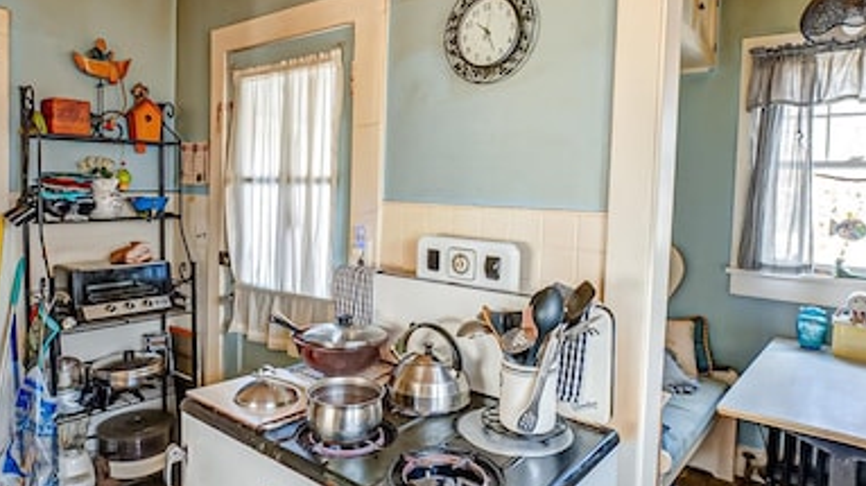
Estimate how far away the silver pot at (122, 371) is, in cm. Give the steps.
Edges: (89, 377), (164, 363)
Actual size ≈ 35.0 cm
Size in the image = sqrt((164 - 89)^2 + (377 - 363)^2) = 76 px
Focal length ≈ 580 px
Distance = focal length * actual size / size in the image = 580 * 35.0 / 76 = 267.1 cm
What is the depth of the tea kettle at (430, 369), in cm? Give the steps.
Edges: (429, 322), (429, 417)
Actual size ≈ 25.5 cm
Size in the image = 417 - 322 = 95 px
Distance = focal length * actual size / size in the image = 580 * 25.5 / 95 = 155.7 cm
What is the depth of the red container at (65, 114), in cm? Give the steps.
Edges: (42, 117), (92, 117)
Actual size ≈ 21.5 cm
Size in the image = 92 - 42 = 50 px
Distance = focal length * actual size / size in the image = 580 * 21.5 / 50 = 249.4 cm
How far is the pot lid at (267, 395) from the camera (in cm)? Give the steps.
Edges: (233, 399), (299, 390)
Actual size ≈ 18.0 cm
Size in the image = sqrt((299 - 233)^2 + (399 - 390)^2) = 67 px
Distance = focal length * actual size / size in the image = 580 * 18.0 / 67 = 155.8 cm
